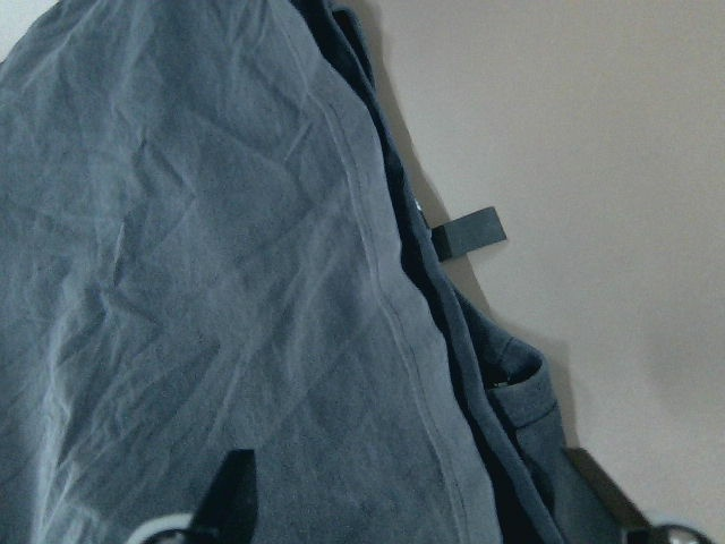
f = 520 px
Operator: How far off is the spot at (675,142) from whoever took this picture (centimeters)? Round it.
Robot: ~20 cm
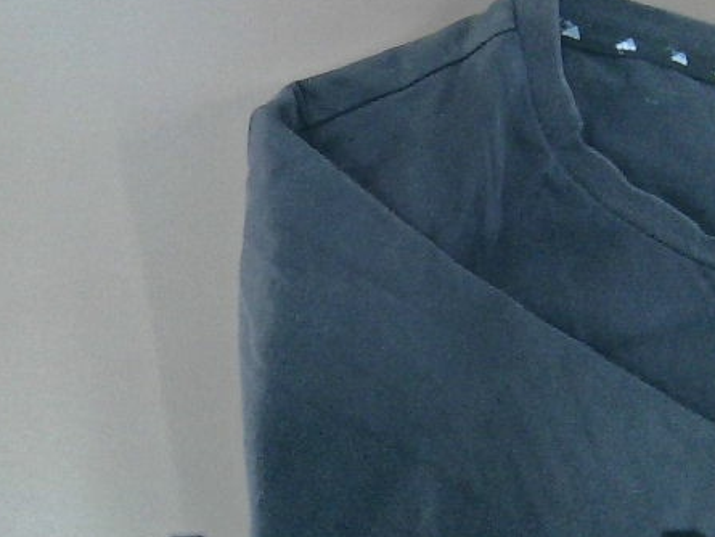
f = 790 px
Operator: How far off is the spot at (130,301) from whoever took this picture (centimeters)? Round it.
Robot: ~27 cm
